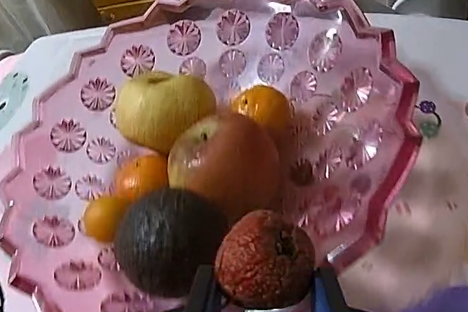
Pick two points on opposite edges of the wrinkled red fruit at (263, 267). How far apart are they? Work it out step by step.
True size ≈ 2.9 cm
Opposite edges: (240, 305), (292, 224)
Apparent size = √((292 - 240)² + (305 - 224)²) = 96 px
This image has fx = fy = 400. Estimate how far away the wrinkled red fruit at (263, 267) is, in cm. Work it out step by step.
Depth = focal length · true size / apparent size = 400 · 2.9 / 96 = 12.1 cm
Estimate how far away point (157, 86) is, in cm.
24.7
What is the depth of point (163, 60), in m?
0.312
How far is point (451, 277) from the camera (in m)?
0.204
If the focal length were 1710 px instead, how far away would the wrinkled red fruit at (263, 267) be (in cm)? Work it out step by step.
Depth = focal length · true size / apparent size = 1710 · 2.9 / 96 = 51.7 cm
